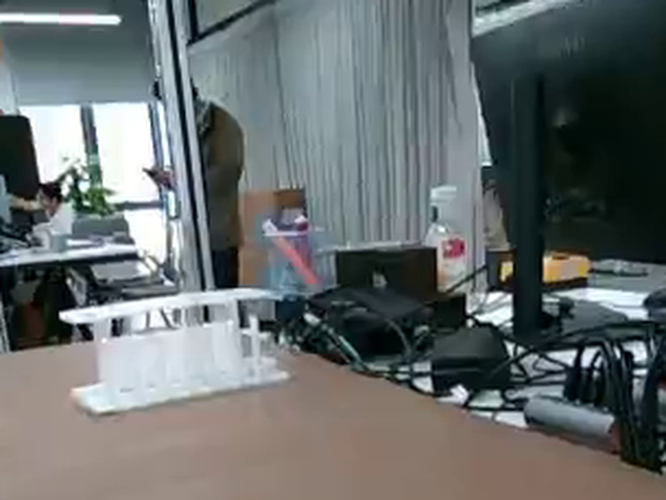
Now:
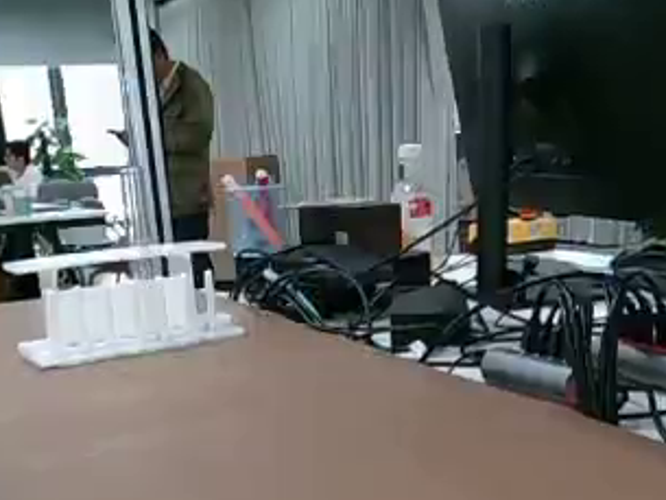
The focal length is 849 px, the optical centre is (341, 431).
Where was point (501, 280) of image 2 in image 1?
[536, 322]
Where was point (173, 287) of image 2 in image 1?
[220, 333]
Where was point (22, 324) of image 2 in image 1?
[72, 368]
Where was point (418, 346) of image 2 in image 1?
[459, 390]
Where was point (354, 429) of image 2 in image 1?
[405, 476]
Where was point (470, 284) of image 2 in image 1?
[506, 326]
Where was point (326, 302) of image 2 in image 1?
[366, 345]
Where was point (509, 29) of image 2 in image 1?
[543, 80]
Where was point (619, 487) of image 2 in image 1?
out of view
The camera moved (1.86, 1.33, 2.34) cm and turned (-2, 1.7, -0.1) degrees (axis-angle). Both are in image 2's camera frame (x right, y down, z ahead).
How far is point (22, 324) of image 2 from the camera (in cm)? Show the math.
In image 1: (72, 368)
Lens distortion: small
Corrected for the turn = (72, 368) rotated by (2, -1.7, 0.1) degrees = (43, 337)
Disparity in x = 43 - 22 = 21 px
Pixels from centre = 43 - 341 = -298 px
Depth = (focal length × move right - pixels from centre × move ahead) / disparity = (849 × 1.86 - (-298) × 2.34) / 21 = (1579.14 - (-697.32)) / 21 = 2276.46 / 21 = 108.4 cm
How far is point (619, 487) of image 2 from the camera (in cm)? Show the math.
In image 1: out of view, so can't triangulate
Estimated depth ≈ 46.5 cm
